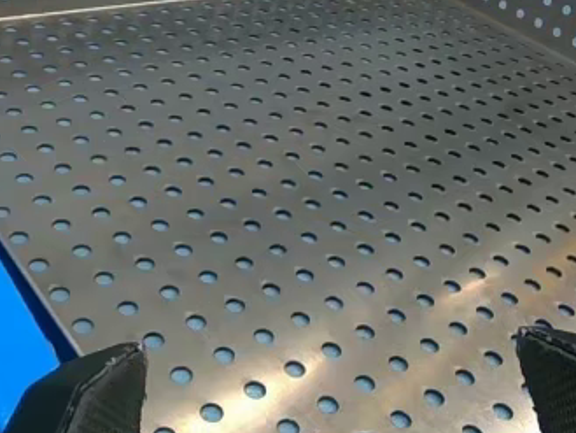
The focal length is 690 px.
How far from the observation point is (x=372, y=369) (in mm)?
213

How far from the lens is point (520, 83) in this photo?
41.7cm

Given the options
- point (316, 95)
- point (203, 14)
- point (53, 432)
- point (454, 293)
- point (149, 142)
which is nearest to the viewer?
point (53, 432)

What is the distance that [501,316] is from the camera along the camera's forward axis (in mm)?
244

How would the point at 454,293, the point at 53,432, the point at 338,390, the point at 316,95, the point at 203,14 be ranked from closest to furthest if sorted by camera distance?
the point at 53,432, the point at 338,390, the point at 454,293, the point at 316,95, the point at 203,14

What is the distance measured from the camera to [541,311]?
252 mm

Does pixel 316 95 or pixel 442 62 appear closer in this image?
pixel 316 95

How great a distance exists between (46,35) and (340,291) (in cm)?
20.8

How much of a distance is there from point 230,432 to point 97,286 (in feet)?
0.220

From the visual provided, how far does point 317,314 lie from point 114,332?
0.066m

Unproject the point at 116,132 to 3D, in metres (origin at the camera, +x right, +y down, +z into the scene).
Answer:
(-0.072, -0.035, 0.291)

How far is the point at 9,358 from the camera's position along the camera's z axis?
4.22 inches

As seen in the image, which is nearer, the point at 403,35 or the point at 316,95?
the point at 316,95

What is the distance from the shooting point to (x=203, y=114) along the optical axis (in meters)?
0.318

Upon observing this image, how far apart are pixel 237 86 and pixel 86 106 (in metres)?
0.078

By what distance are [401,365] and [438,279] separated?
0.047 metres

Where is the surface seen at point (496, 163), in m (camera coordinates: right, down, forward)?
(0.099, -0.025, 0.335)

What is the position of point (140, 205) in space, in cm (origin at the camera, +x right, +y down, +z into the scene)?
(-5.5, -0.4, 25.7)

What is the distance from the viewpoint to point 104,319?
207mm

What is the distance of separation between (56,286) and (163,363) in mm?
45

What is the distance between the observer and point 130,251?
0.234 metres

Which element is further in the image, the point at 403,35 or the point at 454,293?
the point at 403,35

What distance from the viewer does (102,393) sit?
0.284ft
